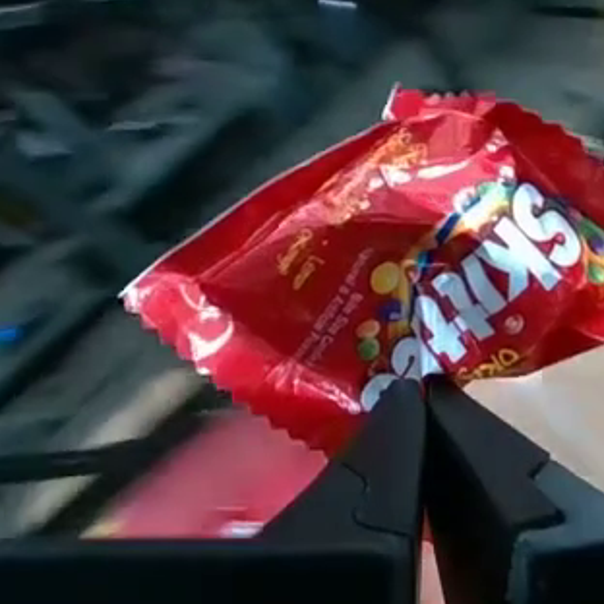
length (the red candy packet near (453, 250)): 8.1 cm
the red candy packet near (453, 250) span across: 5.5 cm
depth of the red candy packet near (453, 250): 11.2 cm
